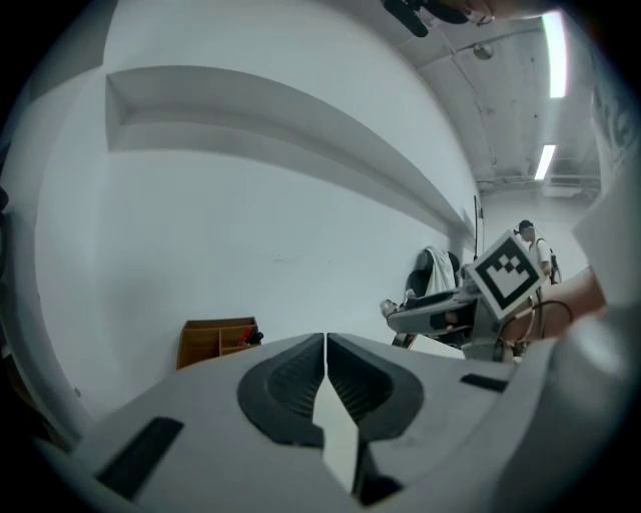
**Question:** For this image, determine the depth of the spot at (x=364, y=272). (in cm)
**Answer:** 64.8 centimeters

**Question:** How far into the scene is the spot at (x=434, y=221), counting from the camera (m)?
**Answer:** 1.073 meters

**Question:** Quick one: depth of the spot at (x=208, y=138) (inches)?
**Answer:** 12.0 inches

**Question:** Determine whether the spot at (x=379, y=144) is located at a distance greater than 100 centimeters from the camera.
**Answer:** No

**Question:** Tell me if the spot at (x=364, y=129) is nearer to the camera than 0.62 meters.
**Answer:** Yes

